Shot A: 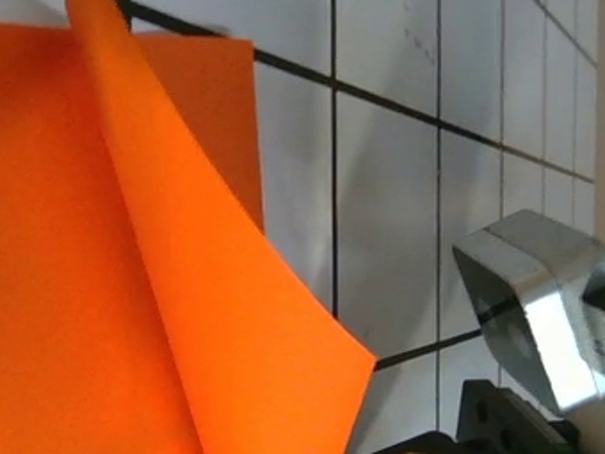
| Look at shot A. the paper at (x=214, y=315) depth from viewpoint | 138 mm. |
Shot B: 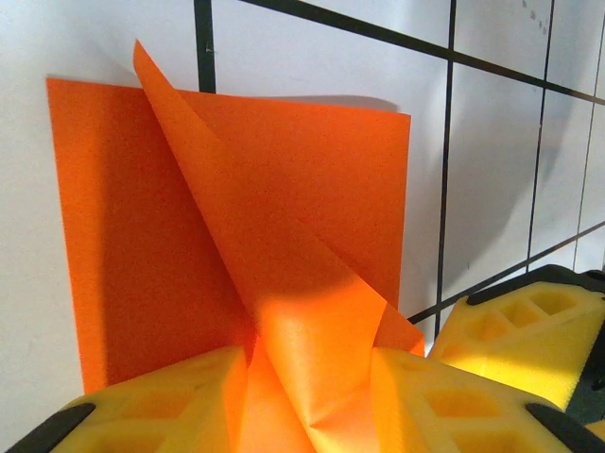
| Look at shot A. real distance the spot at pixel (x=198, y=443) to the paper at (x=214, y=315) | 52 mm. |
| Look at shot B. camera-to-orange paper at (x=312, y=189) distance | 101 mm. |
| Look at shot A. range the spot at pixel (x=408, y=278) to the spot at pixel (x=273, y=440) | 156 mm. |
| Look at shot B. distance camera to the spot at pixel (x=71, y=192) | 66 mm. |
